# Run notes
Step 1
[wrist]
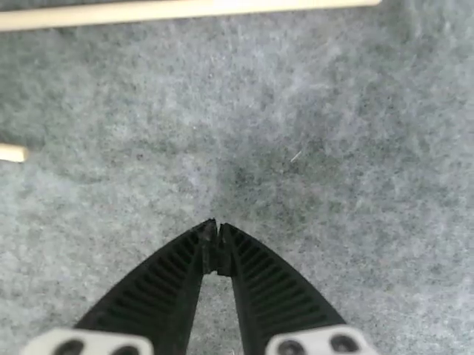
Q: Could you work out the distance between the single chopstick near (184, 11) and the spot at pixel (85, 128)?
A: 2.1 inches
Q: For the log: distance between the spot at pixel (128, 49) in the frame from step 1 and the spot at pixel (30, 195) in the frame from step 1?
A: 2.5 inches
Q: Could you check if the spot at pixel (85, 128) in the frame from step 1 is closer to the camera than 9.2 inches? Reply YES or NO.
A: YES
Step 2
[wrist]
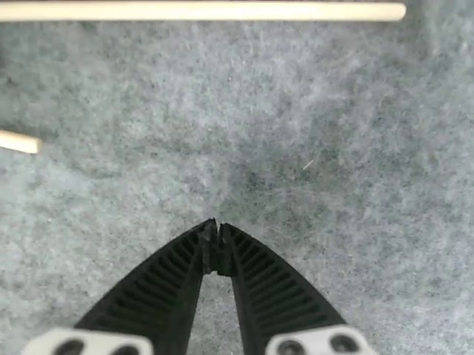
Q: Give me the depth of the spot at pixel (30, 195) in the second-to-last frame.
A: 4.9 inches
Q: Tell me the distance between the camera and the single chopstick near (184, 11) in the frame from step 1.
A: 4.4 inches
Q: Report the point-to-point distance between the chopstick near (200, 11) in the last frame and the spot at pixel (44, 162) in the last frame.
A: 3.0 inches
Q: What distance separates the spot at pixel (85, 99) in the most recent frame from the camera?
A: 4.6 inches
